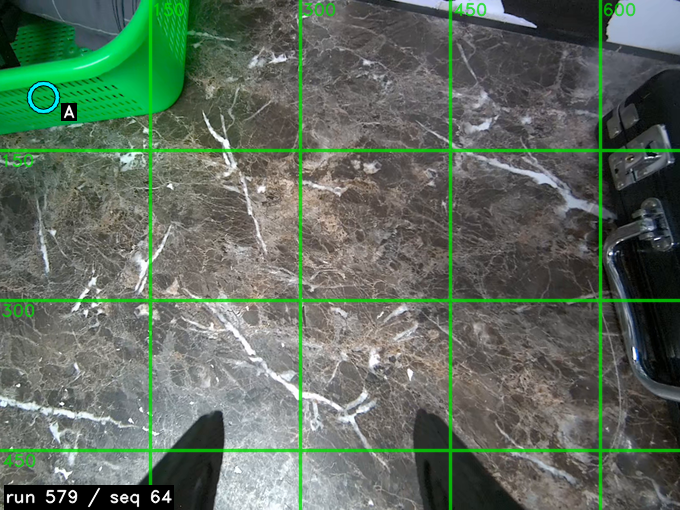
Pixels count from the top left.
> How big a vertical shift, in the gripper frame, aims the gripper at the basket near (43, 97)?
up 9.7 cm
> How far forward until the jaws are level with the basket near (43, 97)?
25.1 cm
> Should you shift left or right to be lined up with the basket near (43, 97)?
left
